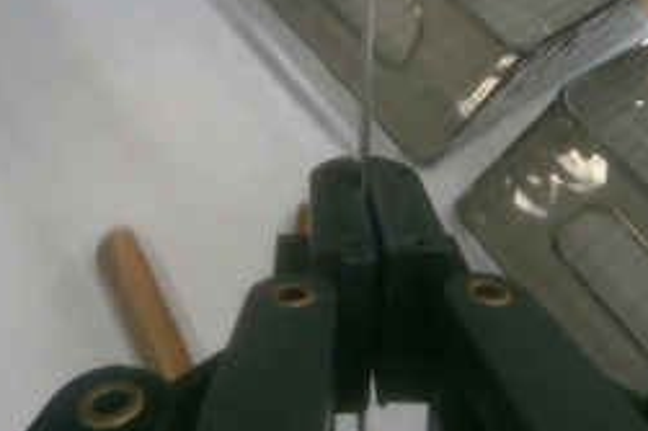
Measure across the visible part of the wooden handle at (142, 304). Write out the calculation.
Actual span: about 1.3 cm
Edge pixels: (123, 314), (160, 296)
Span in the image = sqrt((160 - 123)^2 + (314 - 296)^2) = 41 px
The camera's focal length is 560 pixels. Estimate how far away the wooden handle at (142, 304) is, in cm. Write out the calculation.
Depth = focal length * actual span / span in the image = 560 * 1.3 / 41 = 17.8 cm
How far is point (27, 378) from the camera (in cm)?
16.2
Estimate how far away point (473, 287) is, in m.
0.071
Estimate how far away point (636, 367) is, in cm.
19.8
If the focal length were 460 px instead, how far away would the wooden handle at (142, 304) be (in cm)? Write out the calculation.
Depth = focal length * actual span / span in the image = 460 * 1.3 / 41 = 14.6 cm
